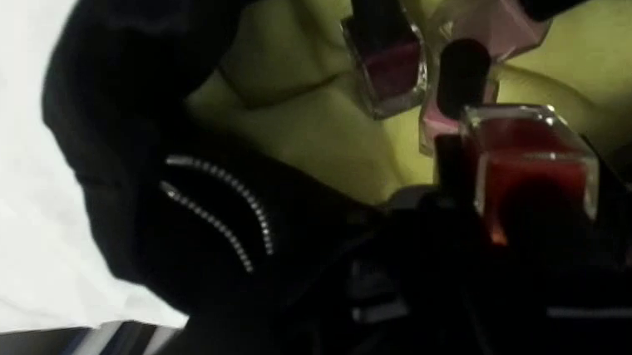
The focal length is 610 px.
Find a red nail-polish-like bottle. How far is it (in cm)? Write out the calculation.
Pixel: (523, 149)
Opposite edges: (475, 178), (593, 152)
Span in pixels = sqrt((593 - 475)^2 + (178 - 152)^2) = 121 px
Actual span ≈ 2.8 cm
Depth = focal length * actual span / span in pixels = 610 * 2.8 / 121 = 14.1 cm
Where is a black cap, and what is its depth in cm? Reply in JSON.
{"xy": [464, 55], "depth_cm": 22.2}
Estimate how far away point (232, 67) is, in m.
0.271
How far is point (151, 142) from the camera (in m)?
0.161
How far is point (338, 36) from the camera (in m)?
0.265
